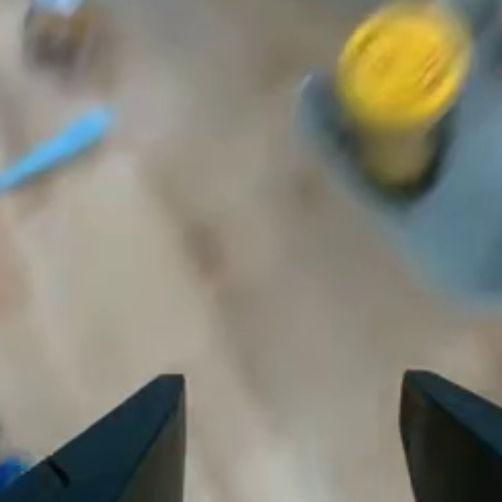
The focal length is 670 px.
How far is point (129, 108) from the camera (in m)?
0.41
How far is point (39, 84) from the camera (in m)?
0.43
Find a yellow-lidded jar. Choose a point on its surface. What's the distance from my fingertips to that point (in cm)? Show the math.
Where the fingertips would meet: at (309, 409), depth ≈ 10.9 cm
Yellow-lidded jar: at (407, 68), depth ≈ 26.0 cm
Forward = object depth - fingertip depth = 26.0 - 10.9 = 15.1 cm
Right of the fingertips ≈ 5.3 cm
Down from the fingertips ≈ -10.8 cm
Straight-line distance = √(forward² + right² + down²) = √(15.1² + 5.3² + (-10.8)²) = 19.3 cm
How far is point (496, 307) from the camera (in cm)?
34.0
